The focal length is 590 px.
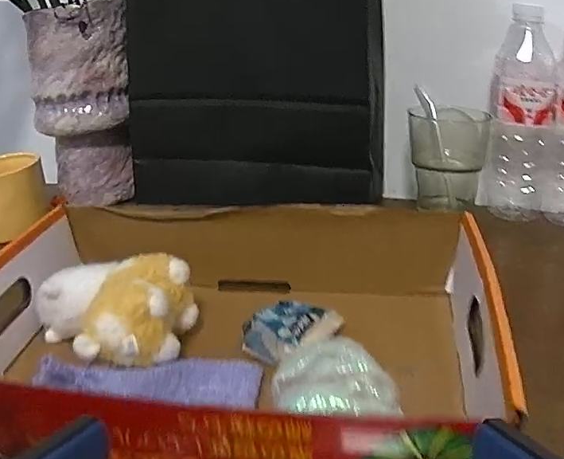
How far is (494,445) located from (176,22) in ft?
1.77

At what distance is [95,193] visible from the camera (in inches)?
26.82

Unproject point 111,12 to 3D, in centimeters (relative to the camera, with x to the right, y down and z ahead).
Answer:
(-18.9, -24.4, 61.1)

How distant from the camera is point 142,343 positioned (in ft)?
1.13

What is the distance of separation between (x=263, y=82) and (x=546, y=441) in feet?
1.34

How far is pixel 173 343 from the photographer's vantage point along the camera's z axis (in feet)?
1.20

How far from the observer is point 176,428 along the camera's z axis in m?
0.25

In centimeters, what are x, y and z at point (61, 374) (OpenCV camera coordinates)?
(-12.8, 8.2, 31.9)

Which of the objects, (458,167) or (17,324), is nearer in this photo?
(17,324)

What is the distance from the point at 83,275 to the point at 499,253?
37.0 centimetres

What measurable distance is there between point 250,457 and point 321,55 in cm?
38.9

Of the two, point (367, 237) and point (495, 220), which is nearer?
point (367, 237)

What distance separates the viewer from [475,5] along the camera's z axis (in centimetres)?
58.1

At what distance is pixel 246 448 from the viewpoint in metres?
0.25

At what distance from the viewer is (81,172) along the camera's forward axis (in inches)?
26.45

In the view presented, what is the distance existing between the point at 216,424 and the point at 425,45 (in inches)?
19.74

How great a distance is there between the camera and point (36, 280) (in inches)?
17.28

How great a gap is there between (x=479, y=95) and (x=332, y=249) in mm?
291

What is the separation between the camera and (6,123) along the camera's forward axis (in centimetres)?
81.9

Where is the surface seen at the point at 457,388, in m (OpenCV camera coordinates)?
(0.112, 0.100, 0.356)

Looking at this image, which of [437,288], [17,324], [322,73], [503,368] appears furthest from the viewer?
[322,73]

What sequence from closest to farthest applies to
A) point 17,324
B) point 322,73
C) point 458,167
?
point 17,324 < point 322,73 < point 458,167

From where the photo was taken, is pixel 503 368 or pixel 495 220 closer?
pixel 503 368
